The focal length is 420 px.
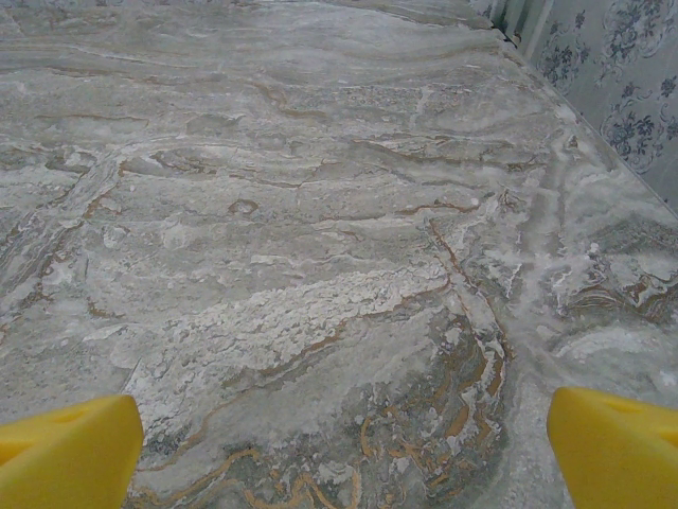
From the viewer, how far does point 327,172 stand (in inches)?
9.27

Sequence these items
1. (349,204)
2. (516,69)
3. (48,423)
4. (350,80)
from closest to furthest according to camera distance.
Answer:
(48,423), (349,204), (350,80), (516,69)

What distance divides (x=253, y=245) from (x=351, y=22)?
265mm

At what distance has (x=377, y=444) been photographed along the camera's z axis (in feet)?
0.476

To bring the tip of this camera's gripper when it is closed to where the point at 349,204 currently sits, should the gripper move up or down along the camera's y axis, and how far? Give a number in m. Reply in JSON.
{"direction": "up", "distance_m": 0.062}

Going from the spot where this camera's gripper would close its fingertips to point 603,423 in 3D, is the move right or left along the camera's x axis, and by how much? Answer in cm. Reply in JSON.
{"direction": "right", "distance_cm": 4.8}

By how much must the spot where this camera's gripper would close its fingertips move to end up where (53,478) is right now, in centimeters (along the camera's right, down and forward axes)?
(-4.8, 0.1, -2.6)

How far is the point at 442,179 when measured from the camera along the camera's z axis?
237mm

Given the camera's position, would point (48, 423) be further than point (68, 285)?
No

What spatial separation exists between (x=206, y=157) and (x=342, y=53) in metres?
0.157

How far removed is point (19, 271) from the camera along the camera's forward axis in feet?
0.596

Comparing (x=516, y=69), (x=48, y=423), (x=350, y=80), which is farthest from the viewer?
(x=516, y=69)

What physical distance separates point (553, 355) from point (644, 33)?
0.287 m

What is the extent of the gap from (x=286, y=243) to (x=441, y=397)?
0.098 metres

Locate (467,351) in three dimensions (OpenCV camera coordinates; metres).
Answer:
(0.052, 0.040, 0.170)

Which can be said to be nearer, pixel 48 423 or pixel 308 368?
pixel 48 423

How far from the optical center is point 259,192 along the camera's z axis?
222 millimetres

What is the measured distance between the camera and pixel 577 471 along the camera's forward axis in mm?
85

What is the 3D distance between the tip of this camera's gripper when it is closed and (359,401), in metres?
0.064

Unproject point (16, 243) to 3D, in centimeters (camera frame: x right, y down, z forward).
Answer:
(-15.2, -0.5, 19.2)

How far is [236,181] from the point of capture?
0.742 feet

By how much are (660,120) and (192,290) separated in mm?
346

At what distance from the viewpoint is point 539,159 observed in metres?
0.254

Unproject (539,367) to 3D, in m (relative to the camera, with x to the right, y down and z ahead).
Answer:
(0.081, 0.046, 0.167)

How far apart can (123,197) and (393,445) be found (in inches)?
6.97

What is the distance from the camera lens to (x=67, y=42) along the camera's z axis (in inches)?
12.33

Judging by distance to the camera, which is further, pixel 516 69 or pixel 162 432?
pixel 516 69
